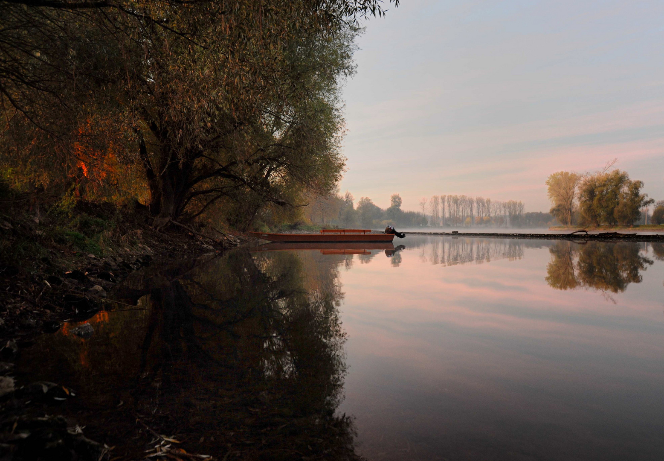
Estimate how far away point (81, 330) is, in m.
4.625
